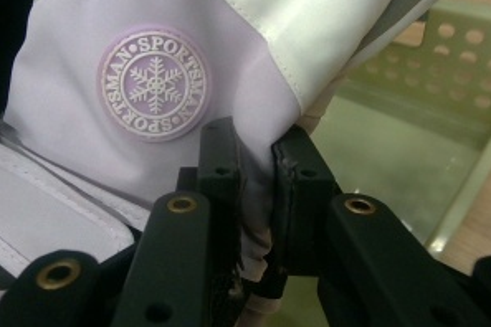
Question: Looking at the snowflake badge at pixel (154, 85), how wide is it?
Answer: 2.8 cm.

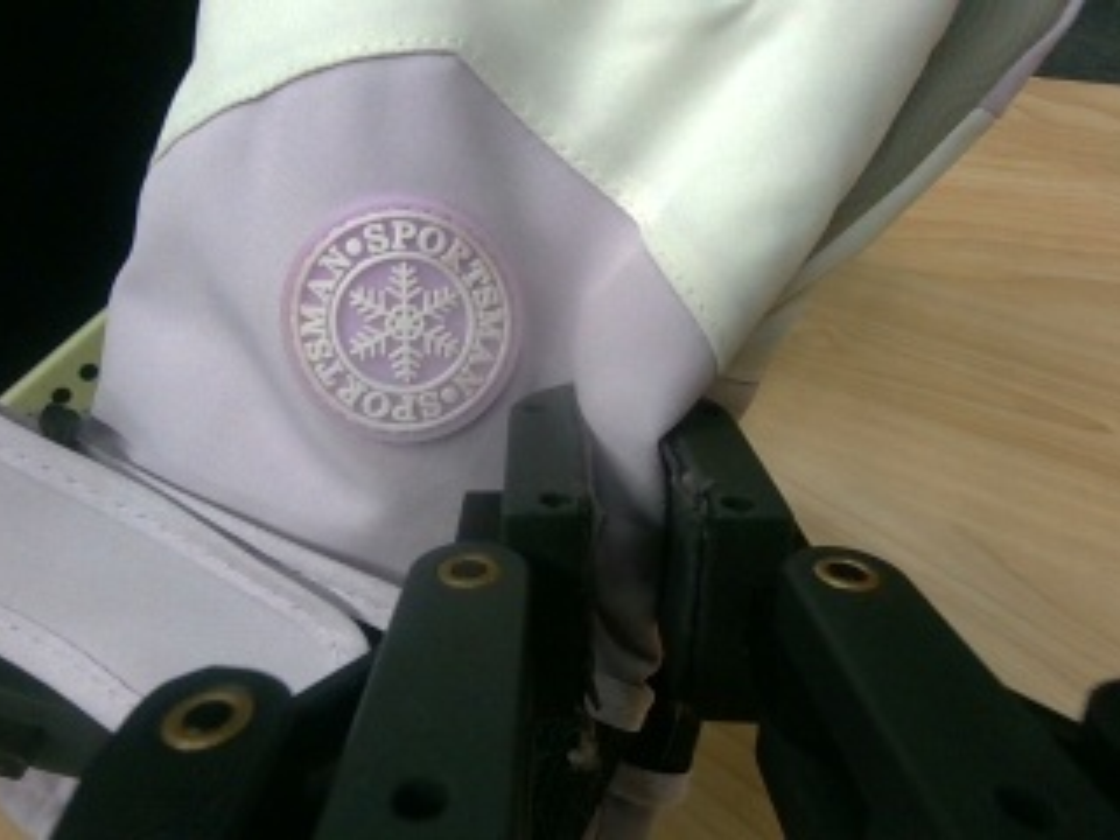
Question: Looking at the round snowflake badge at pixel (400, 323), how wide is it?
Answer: 3.0 cm.

